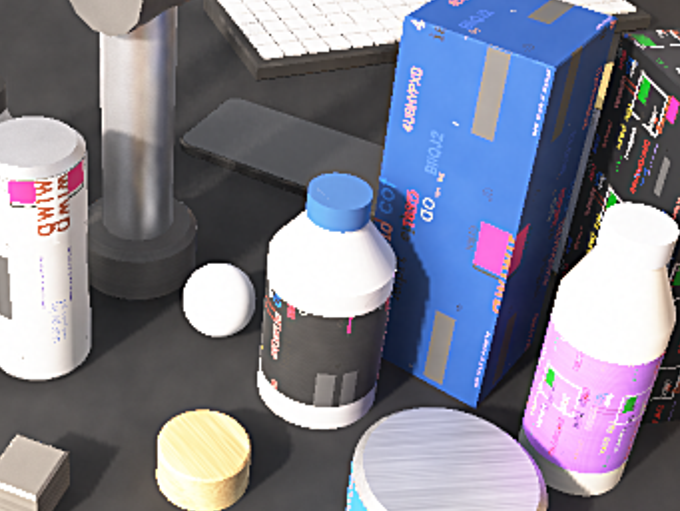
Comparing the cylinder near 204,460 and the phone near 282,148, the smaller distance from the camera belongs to the cylinder.
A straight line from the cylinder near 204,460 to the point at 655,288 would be 211 mm long.
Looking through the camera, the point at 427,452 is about 521 mm away.
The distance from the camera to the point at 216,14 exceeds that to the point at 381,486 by 400 mm.
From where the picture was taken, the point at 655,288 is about 496 mm away.
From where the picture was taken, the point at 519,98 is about 490 mm away.
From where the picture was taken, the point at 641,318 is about 497 mm away.
